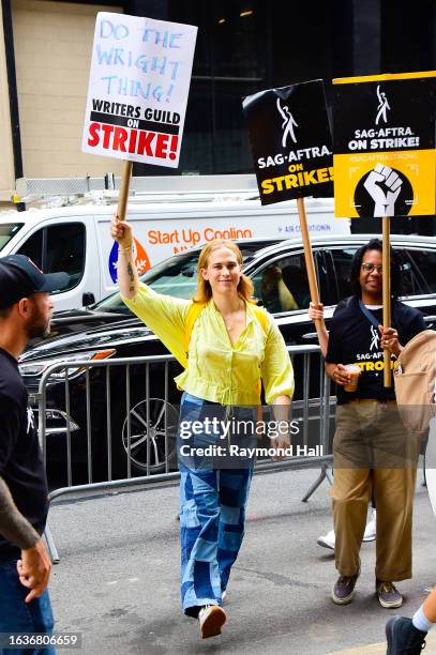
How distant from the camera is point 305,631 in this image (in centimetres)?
465

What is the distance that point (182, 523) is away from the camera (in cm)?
458

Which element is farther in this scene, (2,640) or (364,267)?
(364,267)

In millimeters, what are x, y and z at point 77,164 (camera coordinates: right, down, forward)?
(-2524, -2939, 17219)

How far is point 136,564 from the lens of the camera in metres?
5.61

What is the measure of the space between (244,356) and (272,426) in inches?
19.1

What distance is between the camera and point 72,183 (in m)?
11.5

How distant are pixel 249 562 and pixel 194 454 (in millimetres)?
1328

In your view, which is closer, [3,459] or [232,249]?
[3,459]

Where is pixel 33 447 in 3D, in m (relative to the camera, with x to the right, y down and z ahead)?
(-0.61, 0.40, 3.17)

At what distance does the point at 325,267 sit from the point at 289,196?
2.86 m

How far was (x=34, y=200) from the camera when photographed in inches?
459

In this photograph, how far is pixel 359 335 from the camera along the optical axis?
16.6 ft

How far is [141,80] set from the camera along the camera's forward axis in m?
5.05

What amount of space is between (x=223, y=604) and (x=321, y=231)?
6.35 meters

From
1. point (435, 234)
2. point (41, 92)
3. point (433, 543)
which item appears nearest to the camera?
point (433, 543)

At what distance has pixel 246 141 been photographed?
1947 cm

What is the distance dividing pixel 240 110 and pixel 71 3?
398cm

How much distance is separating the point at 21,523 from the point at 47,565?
7.9 inches

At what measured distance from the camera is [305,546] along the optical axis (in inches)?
233

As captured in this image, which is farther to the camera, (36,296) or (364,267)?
(364,267)

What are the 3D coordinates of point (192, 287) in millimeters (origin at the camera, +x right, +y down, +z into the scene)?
(-226, -353, 8414)

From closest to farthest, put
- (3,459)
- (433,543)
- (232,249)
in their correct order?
(3,459) → (232,249) → (433,543)
